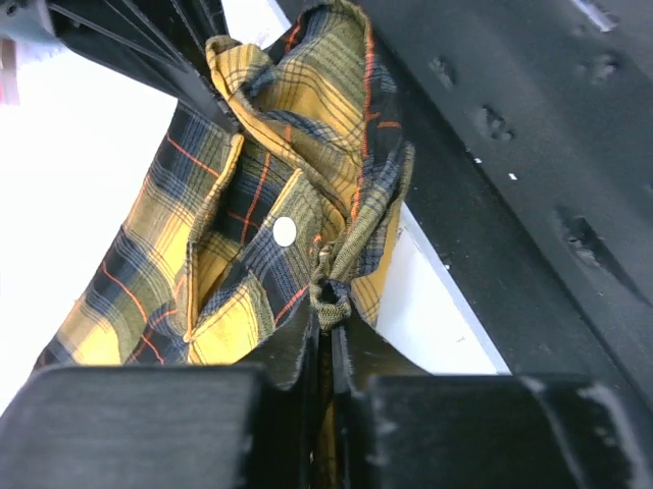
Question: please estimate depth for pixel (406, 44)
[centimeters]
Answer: 18.3 centimeters

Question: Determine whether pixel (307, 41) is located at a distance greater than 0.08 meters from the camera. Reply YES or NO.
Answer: YES

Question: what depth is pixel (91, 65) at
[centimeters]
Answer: 34.7 centimeters

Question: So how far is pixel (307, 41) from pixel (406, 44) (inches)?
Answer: 1.8 inches

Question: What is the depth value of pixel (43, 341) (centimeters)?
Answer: 40.4 centimeters

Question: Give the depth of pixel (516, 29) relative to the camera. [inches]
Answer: 6.1 inches

